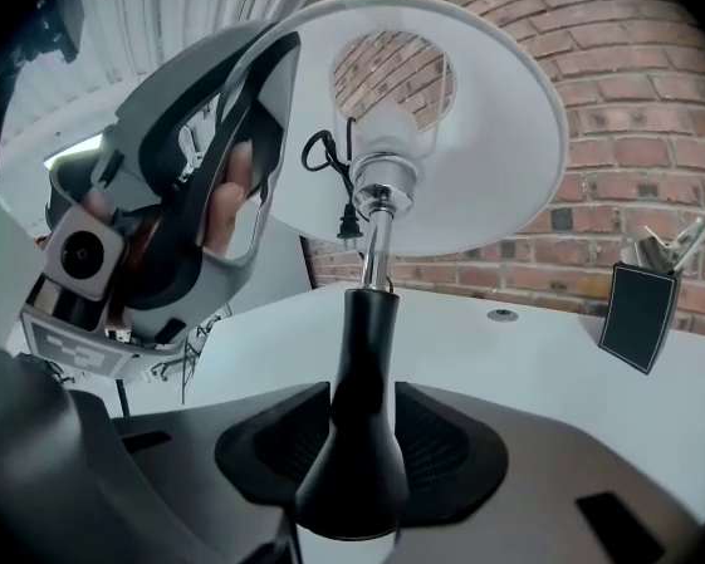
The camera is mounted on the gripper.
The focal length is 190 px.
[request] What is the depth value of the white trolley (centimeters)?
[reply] No white trolley in view, so I can't say.
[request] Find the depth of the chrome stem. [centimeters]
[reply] 11.7 cm
